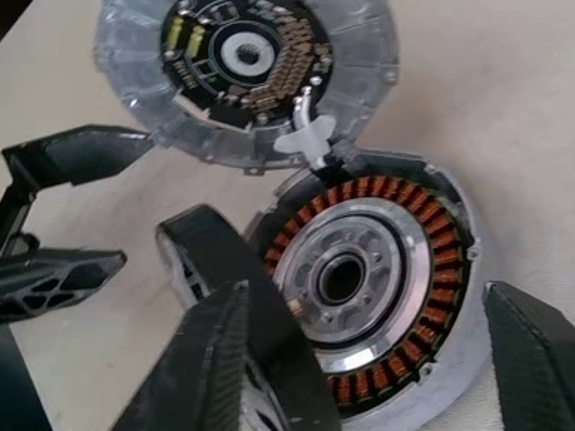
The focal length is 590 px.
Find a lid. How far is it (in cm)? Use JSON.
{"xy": [247, 43], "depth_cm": 16.9}
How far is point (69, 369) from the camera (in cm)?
27.7
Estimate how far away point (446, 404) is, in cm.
16.4
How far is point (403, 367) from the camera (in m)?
0.15
